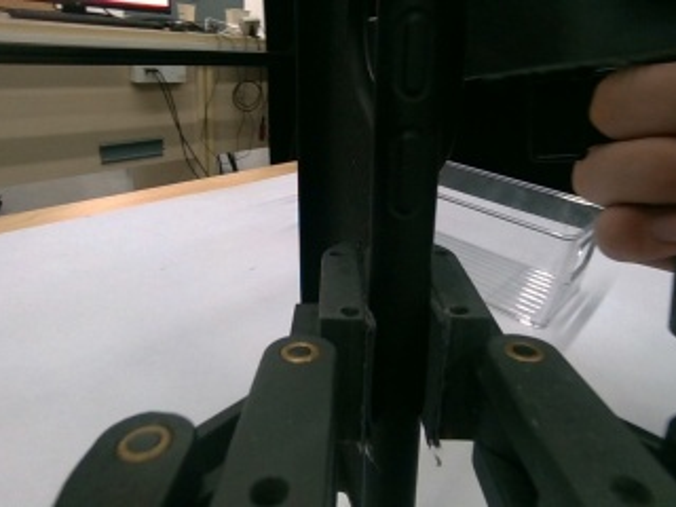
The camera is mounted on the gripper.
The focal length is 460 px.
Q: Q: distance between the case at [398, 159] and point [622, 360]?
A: 30.7 centimetres
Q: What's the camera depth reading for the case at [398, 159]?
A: 7.4 centimetres
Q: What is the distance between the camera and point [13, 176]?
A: 128.2 centimetres
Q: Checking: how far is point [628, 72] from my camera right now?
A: 12.3 centimetres
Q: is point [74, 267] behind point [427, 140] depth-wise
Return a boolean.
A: true
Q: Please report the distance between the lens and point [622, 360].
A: 30.6 centimetres
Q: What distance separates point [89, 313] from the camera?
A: 29.6 centimetres
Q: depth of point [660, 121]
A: 12.0 centimetres
